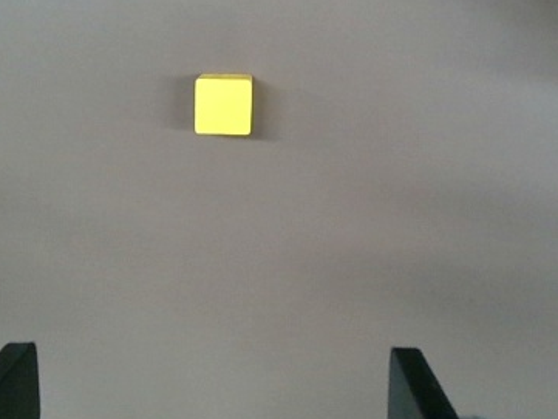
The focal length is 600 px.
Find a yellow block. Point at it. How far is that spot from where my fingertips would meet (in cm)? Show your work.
Where the fingertips would meet: pixel (219, 362), depth ≈ 16.4 cm
Yellow block: pixel (221, 104), depth ≈ 52.9 cm
Ahead = object depth − fingertip depth = 52.9 − 16.4 = 36.5 cm
Right of the fingertips ≈ -2.2 cm
Down from the fingertips ≈ -9.5 cm
Total distance = √(ahead² + right² + down²) = √(36.5² + (-2.2)² + (-9.5)²) = 37.8 cm
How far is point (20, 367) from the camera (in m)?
0.14
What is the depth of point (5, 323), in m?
0.64
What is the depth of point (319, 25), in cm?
56.3
